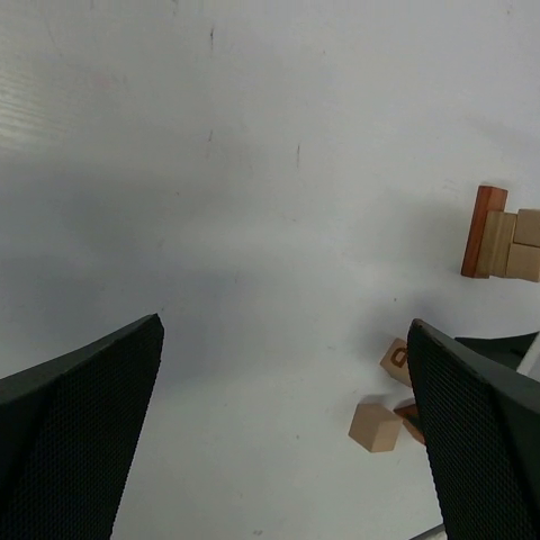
How far should the end effector advance along its axis to be level with the tan cube located at (x=376, y=426)? Measure in centimetres. No need to be exact. Just the number.
Answer:
5
Left or right: which way must the jaws travel to line up with the tan cube located at (x=376, y=426)?
Answer:
right
